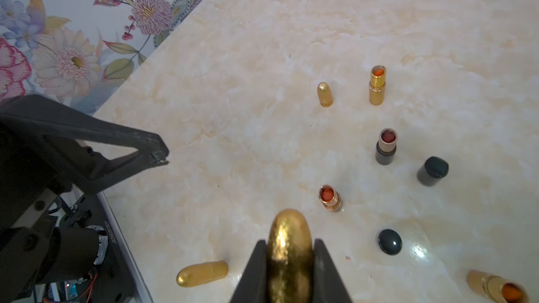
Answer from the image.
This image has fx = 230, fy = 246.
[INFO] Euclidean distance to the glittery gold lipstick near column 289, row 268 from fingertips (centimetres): 1.6
